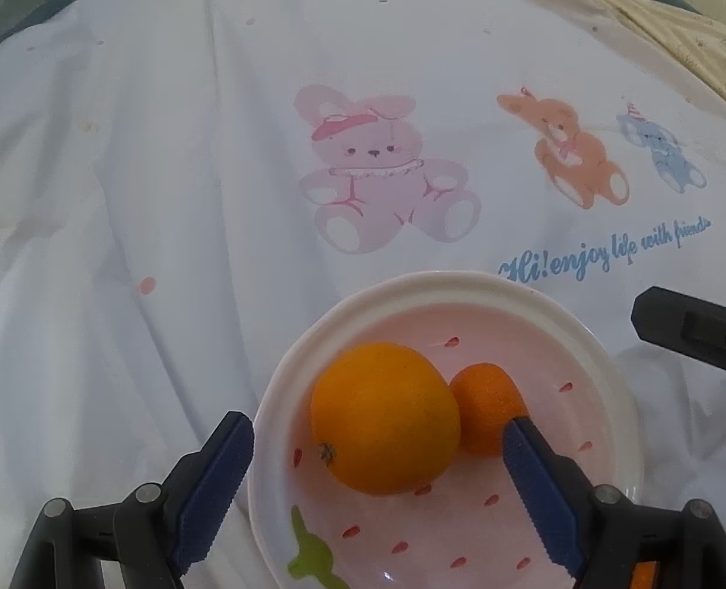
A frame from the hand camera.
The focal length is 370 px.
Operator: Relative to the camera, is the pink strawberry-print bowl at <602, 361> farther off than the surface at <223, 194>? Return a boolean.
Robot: False
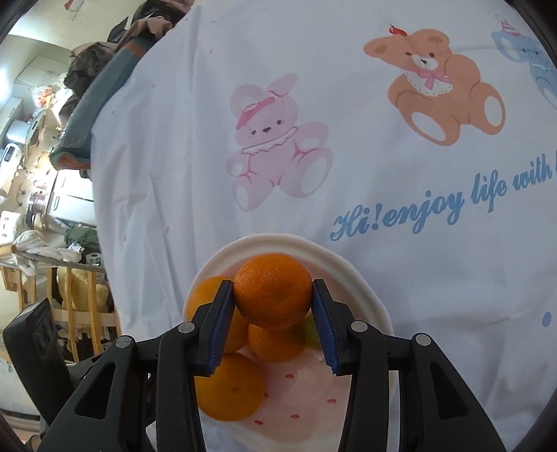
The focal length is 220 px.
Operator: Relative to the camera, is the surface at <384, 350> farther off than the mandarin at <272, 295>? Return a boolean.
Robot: False
